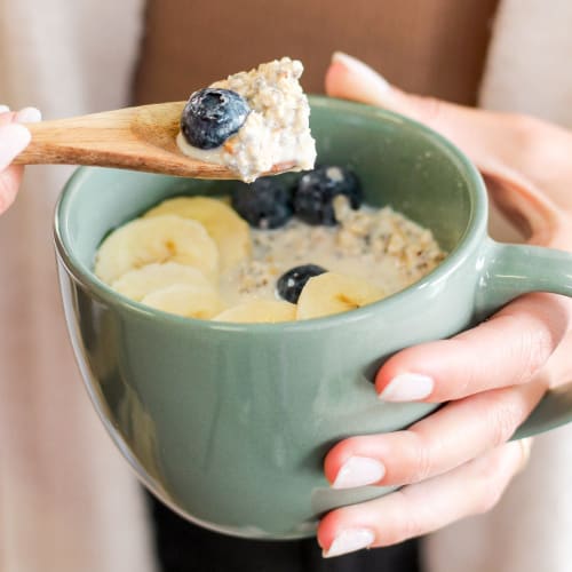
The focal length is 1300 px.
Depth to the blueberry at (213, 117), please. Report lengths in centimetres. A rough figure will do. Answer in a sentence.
Relative to the camera, the blueberry at (213, 117) sits at a depth of 30 centimetres.
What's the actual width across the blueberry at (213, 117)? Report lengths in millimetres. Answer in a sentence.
The estimated width of the blueberry at (213, 117) is 16 millimetres.
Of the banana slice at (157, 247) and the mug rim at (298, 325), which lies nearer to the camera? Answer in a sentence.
Weighing the banana slice at (157, 247) against the mug rim at (298, 325) for camera distance, the nearer is the mug rim.
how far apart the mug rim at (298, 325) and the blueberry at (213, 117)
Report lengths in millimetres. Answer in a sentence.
Measured in 3D, the distance from the mug rim at (298, 325) to the blueberry at (213, 117) is 54 millimetres.
